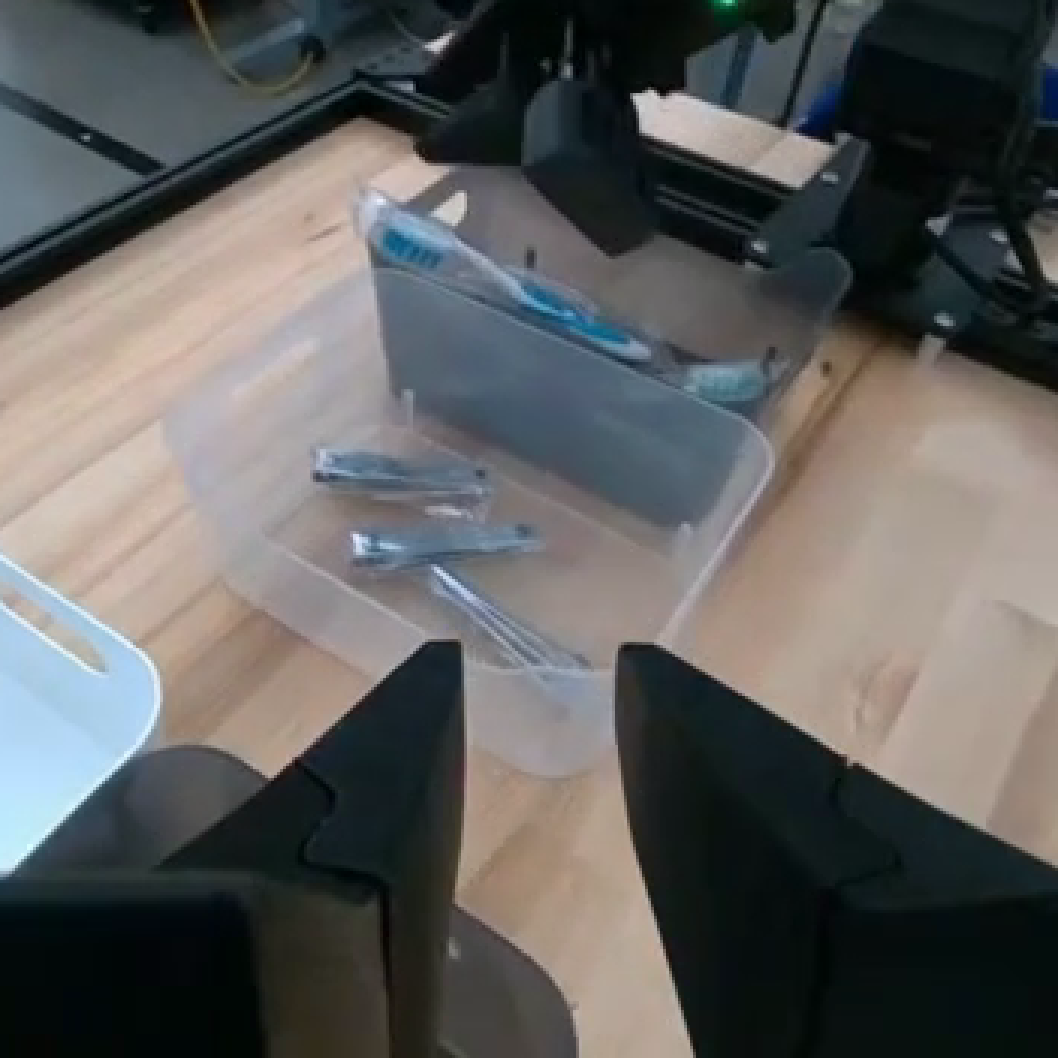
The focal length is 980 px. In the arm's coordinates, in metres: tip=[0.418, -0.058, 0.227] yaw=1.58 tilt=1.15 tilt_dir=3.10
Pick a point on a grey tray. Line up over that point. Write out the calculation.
Grey tray: pixel (571, 396)
Where the gripper would land: below the image
Error right in the image ≈ 0.053 m
Error up in the image ≈ 0.271 m
Image right, in the arm's axes = (cos(yaw), sin(yaw)) = (cos(1.58), sin(1.58)) = (-0.009, 1.000)
Image up, in the arm's axes = (-sin(yaw), cos(yaw)) = (-1.000, -0.009)
Move = error right × image right + error up × image up = 0.053 × (-0.009, 1.000) + 0.271 × (-1.000, -0.009) = (-0.271, 0.051) m
Target = tip + move = (0.418, -0.058) + (-0.271, 0.051) = (0.147, -0.007) m
Distance to move = √((-0.271)² + 0.051²) = 0.276 m
Lined up already (within 0.02 m)? 0.276 ≥ 0.02, so no
